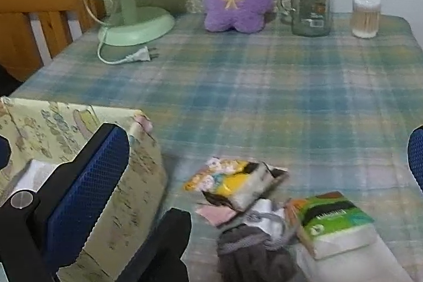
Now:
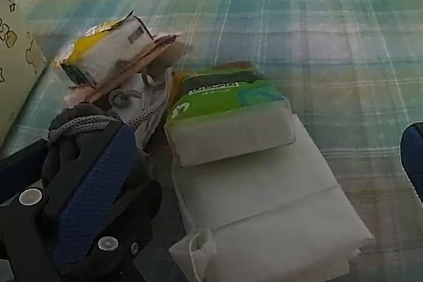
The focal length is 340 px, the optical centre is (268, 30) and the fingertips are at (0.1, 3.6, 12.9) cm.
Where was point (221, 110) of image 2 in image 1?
[342, 229]
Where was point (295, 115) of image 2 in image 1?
[374, 227]
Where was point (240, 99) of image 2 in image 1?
[352, 222]
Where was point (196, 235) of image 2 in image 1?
out of view
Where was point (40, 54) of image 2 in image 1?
[164, 175]
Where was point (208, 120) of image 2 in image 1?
[334, 234]
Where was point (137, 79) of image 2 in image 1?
[264, 204]
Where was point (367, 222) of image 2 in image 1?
[414, 281]
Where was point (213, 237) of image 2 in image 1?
out of view
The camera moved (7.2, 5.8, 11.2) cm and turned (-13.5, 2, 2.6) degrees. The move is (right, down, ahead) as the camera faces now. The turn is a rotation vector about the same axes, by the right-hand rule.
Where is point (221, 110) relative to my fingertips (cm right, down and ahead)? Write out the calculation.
In image 1: (342, 229)
Lens distortion: too large to triangulate
Estimated depth: about 13.7 cm
Right of the camera = (x - centre x) * depth / focal length = (221 - 268) * 13.7 / 340 = -1.9 cm
Down from the camera = (y - centre y) * depth / focal length = (110 - 30) * 13.7 / 340 = 3.2 cm
From the fingertips = (right, down, depth) - fingertips = (-1.9, 3.2, 13.7) - (0.1, 3.6, 12.9) = (-2.0, -0.4, 0.8) cm
Between the fingers? maybe
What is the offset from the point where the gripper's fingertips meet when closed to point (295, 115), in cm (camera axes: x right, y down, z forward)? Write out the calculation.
In image 1: (374, 227)
Lens distortion: too large to triangulate
Estimated depth: about 18.2 cm
Right of the camera = (x - centre x) * depth / focal length = (295 - 268) * 18.2 / 340 = 1.4 cm
Down from the camera = (y - centre y) * depth / focal length = (115 - 30) * 18.2 / 340 = 4.5 cm
From the fingertips = (right, down, depth) - fingertips = (1.4, 4.5, 18.2) - (0.1, 3.6, 12.9) = (1.3, 0.9, 5.3) cm
Between the fingers? no
